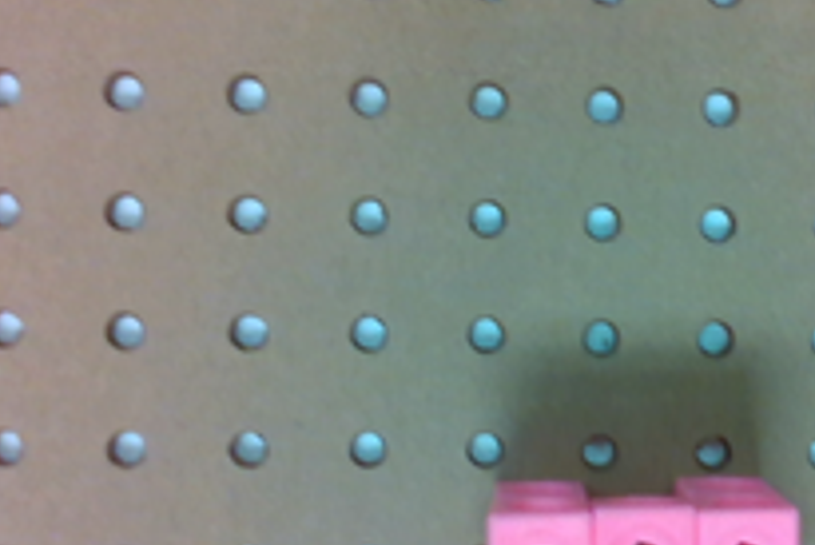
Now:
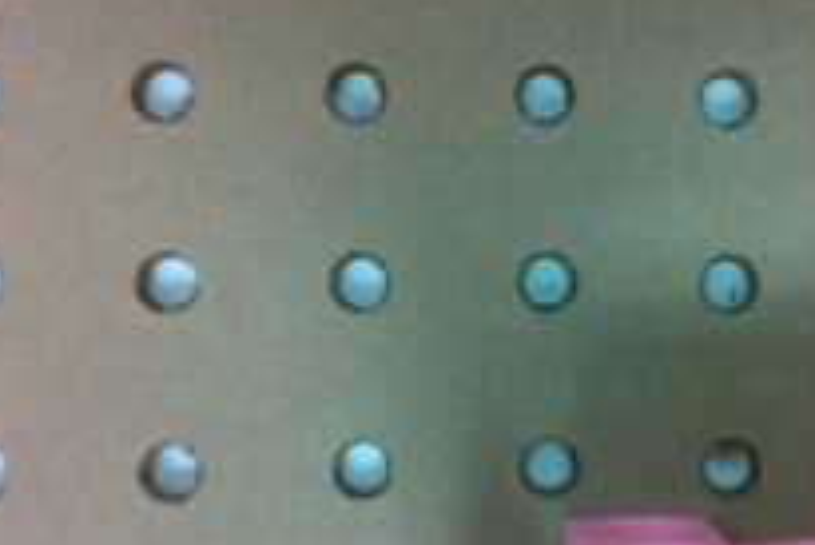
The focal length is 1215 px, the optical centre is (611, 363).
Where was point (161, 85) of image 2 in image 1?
[245, 208]
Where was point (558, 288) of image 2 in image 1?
[493, 338]
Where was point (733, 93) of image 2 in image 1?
[607, 218]
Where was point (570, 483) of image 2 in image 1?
[498, 460]
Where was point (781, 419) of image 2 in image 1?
[631, 423]
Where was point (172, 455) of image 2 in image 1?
[249, 438]
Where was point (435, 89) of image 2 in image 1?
[418, 214]
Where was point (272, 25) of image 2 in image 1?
[317, 173]
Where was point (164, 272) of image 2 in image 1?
[246, 324]
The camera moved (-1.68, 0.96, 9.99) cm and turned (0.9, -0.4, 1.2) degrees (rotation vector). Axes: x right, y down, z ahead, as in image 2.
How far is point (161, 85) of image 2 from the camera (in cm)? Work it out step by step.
In image 1: (245, 208)
Lens distortion: small
With the camera's turn undone = (245, 208) rotated by (-0.9, 0.4, -1.2) degrees = (252, 235)
Shift in y = 235 - 85 = 150 px
Pixels from centre = 235 - 363 = -128 px
Depth = (focal length × move down - pixels from centre × move ahead) / shift = (1215 × 0.96 - (-128) × 9.99) / 150 = (1166.4 - (-1278.72)) / 150 = 2445.12 / 150 = 16.3 cm
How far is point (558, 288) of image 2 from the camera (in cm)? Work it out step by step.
In image 1: (493, 338)
Lens distortion: small
With the camera's turn undone = (493, 338) rotated by (-0.9, 0.4, -1.2) degrees = (501, 359)
Shift in y = 359 - 288 = 71 px
Pixels from centre = 359 - 363 = -4 px
Depth = (focal length × move down - pixels from centre × move ahead) / shift = (1215 × 0.96 - (-4) × 9.99) / 71 = (1166.4 - (-39.96)) / 71 = 1206.36 / 71 = 17.0 cm
